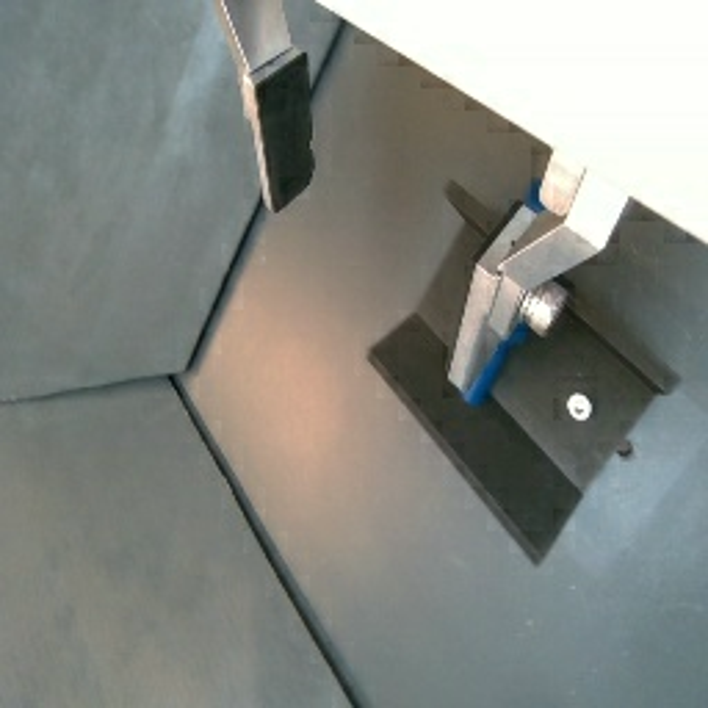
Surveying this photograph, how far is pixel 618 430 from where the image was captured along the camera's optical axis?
0.214 meters

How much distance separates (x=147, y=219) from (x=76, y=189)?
54mm

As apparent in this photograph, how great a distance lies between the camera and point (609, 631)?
0.218 meters

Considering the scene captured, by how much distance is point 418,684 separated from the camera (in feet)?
0.877

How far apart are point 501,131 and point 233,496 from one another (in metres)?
0.275

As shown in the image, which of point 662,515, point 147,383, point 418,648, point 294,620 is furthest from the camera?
point 147,383

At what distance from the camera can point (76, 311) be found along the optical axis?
35.4cm

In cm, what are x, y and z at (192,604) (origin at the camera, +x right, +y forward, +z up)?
(-11.0, 30.5, -13.4)

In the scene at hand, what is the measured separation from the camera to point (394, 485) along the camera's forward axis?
0.281m

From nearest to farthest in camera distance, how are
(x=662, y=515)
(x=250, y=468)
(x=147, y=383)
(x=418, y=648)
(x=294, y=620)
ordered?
(x=662, y=515), (x=418, y=648), (x=294, y=620), (x=250, y=468), (x=147, y=383)

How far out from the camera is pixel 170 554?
320 millimetres

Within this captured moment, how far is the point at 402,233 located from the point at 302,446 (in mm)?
135

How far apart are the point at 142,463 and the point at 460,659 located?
264 mm

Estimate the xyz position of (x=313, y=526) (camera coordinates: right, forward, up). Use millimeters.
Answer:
(-23, 311, -94)

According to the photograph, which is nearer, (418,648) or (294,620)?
(418,648)

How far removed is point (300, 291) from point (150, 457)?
0.537ft

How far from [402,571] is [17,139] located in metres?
0.358

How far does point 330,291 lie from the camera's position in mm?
312

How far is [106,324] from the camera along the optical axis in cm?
35.9

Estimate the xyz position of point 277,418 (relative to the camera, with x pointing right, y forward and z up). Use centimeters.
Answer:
(-5.2, 33.2, -3.8)

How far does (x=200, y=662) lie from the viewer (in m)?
0.289

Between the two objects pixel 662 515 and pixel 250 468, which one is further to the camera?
pixel 250 468

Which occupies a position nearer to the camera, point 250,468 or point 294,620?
point 294,620
